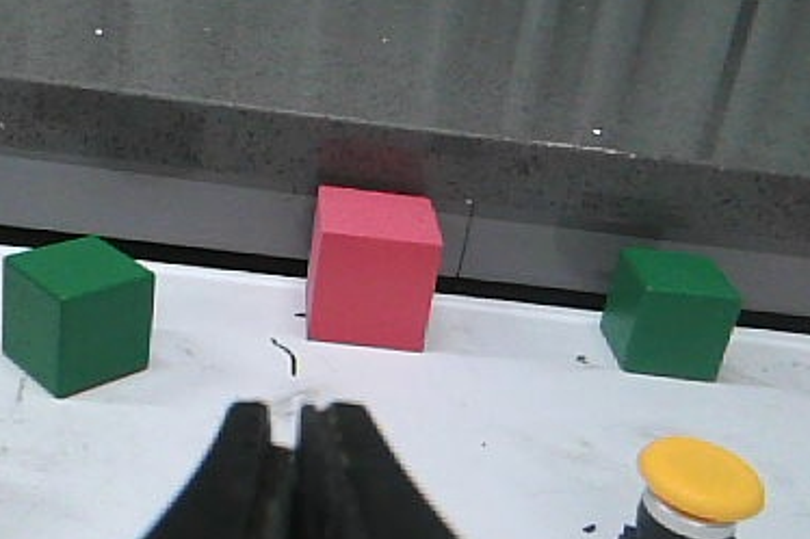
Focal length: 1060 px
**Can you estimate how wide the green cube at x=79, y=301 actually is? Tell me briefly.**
About 6.4 centimeters across.

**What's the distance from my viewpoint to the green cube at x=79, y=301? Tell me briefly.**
44.0 centimeters, roughly.

